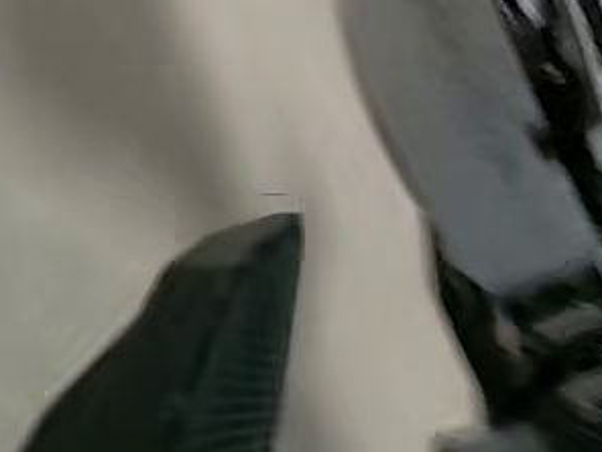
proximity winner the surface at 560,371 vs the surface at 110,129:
surface at 560,371
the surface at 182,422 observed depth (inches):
2.6
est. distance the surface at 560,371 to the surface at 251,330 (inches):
4.4
